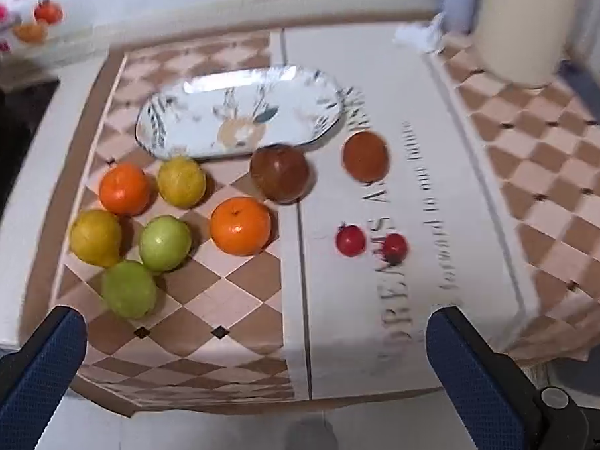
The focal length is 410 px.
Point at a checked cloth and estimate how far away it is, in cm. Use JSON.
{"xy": [557, 167], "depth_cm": 42.7}
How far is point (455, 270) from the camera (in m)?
0.379
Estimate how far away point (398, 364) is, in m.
0.415
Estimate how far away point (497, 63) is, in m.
0.516
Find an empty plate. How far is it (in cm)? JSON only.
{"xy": [193, 114], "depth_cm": 55.7}
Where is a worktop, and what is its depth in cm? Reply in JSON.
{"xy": [7, 286], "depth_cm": 44.3}
